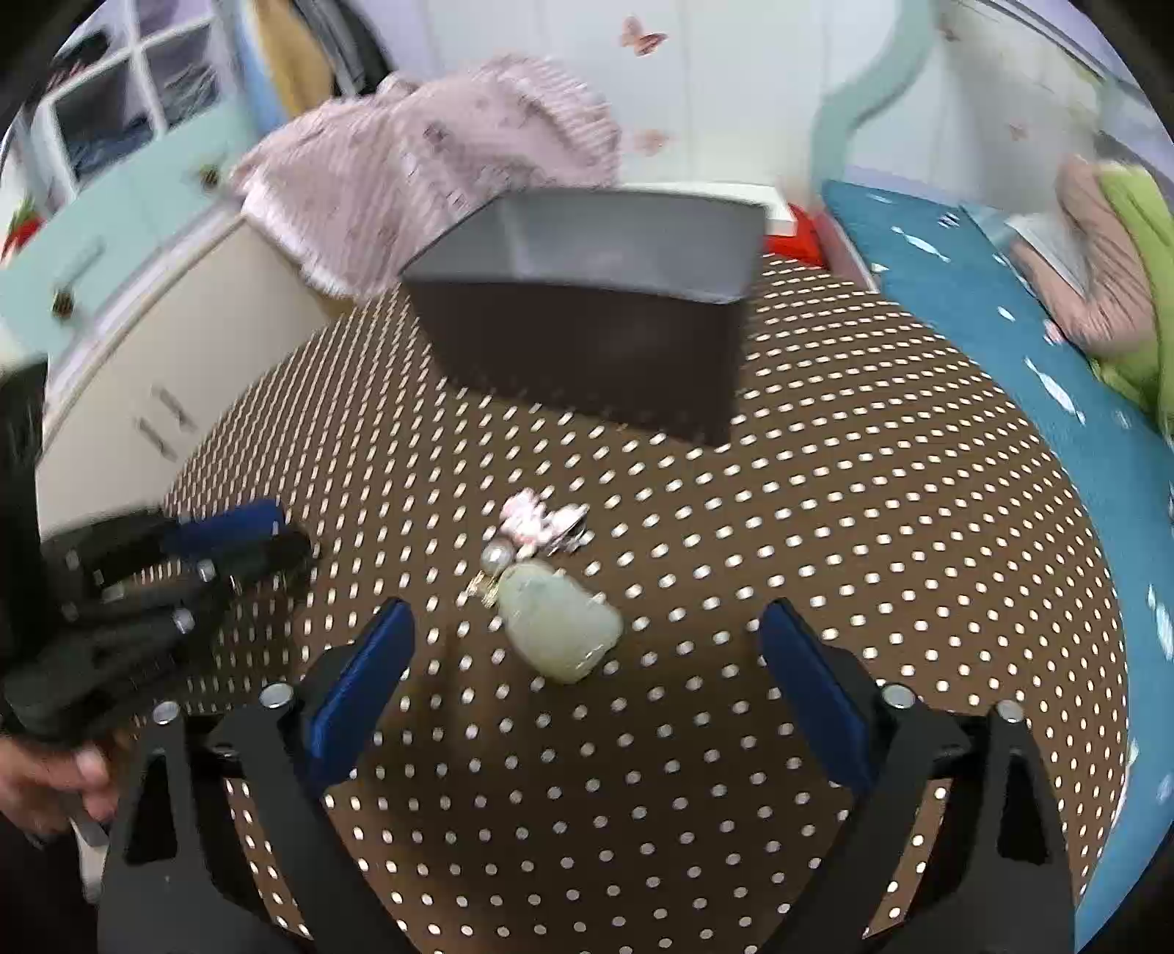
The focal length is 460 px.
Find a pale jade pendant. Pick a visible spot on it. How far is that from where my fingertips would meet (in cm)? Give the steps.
Where the fingertips would meet: pixel (589, 603), depth ≈ 12.9 cm
Pale jade pendant: pixel (560, 630), depth ≈ 13.4 cm
Forward = object depth - fingertip depth = 13.4 - 12.9 = 0.5 cm
Right of the fingertips ≈ -0.9 cm
Down from the fingertips ≈ 1.0 cm
Straight-line distance = √(forward² + right² + down²) = √(0.5² + (-0.9)² + 1.0²) = 1.4 cm
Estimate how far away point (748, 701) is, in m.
0.121
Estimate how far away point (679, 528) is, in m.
0.160
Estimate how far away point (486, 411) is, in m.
0.208
